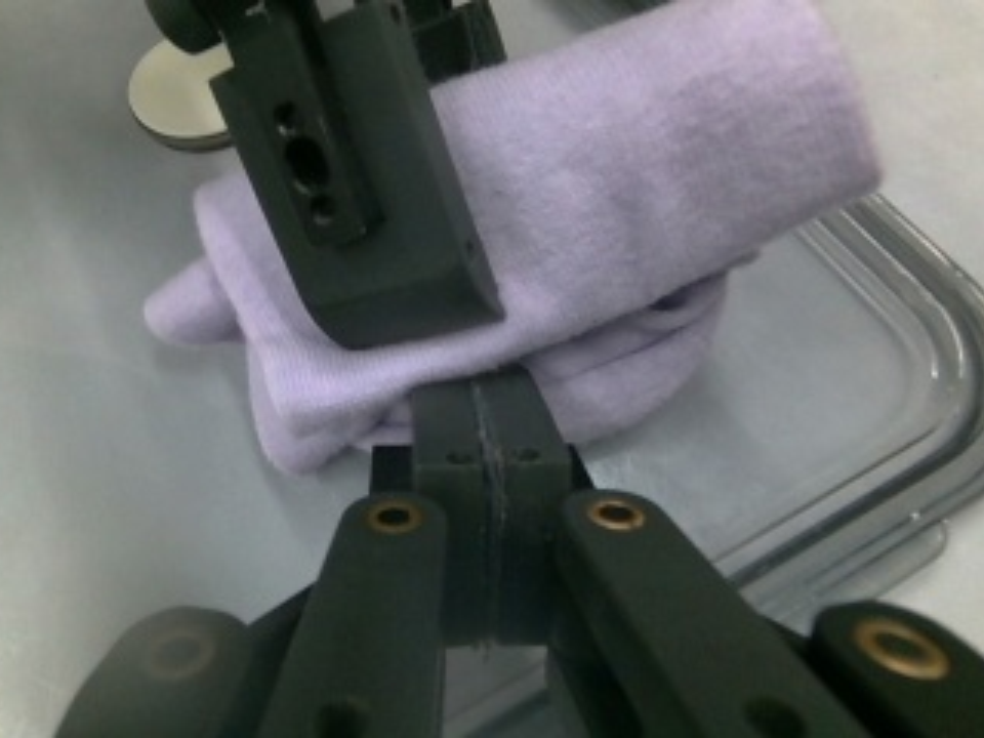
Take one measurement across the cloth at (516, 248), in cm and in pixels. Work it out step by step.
True size: about 5.2 cm
Opposite edges: (458, 82), (583, 439)
Size in the image = sqrt((583 - 458)^2 + (439 - 82)^2) = 378 px
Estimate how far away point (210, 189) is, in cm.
9.7
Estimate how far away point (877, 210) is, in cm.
12.8
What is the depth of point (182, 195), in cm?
14.4
